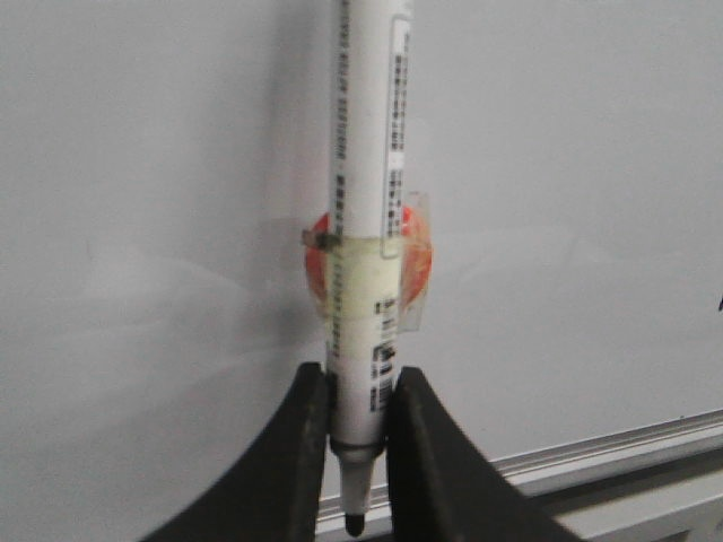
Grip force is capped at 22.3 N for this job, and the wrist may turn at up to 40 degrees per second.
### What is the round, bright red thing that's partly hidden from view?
It looks like a red disc with a piece of clear film or tape over it.

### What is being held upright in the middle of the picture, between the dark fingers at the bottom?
A white marker or pen

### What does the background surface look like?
It is a smooth, plain pale grey surface with a metallic-looking strip along its lower edge.

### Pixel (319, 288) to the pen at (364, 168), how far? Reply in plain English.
Around 2.8 centimeters.

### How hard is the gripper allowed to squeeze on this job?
Up to 22.3 N

